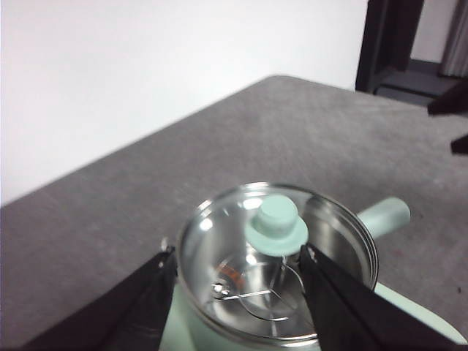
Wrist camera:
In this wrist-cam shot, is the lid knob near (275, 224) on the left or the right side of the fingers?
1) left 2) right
2
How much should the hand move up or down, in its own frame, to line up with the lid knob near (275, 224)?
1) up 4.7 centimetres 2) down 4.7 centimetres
2
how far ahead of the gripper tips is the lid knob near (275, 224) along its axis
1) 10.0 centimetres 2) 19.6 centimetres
1
